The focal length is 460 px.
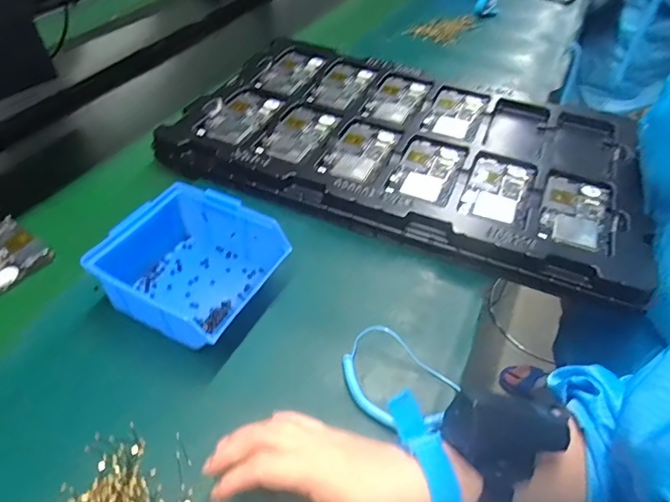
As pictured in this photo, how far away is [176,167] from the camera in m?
0.548

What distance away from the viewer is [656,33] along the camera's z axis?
1.258 m

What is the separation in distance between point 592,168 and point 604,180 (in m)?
0.031

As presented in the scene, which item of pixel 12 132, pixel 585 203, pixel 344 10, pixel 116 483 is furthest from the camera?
pixel 344 10

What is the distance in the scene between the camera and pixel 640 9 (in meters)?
1.240

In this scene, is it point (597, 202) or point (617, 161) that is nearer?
point (597, 202)

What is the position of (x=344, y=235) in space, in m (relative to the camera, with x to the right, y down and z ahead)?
(0.010, -0.017, 0.491)

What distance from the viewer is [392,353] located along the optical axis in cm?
42.2

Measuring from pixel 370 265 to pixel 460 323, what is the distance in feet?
0.350

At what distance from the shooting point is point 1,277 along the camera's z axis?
0.452m

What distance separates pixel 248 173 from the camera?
20.77 inches

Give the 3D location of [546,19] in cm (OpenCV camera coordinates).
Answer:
(48.9, -53.5, 107.5)

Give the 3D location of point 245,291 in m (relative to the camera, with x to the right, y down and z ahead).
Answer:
(-0.086, 0.039, 0.444)

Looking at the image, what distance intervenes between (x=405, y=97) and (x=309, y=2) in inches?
41.59

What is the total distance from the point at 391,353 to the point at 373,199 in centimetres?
16.9

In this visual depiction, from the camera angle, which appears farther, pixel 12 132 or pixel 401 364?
pixel 12 132

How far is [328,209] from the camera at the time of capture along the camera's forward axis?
1.660 feet

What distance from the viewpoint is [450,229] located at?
474mm

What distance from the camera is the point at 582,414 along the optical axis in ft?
1.046

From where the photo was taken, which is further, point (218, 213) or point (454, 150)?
point (454, 150)

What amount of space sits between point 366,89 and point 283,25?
1.140 m

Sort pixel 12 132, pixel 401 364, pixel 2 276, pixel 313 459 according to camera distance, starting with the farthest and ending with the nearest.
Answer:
1. pixel 12 132
2. pixel 2 276
3. pixel 401 364
4. pixel 313 459

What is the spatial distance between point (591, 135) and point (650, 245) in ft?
0.706
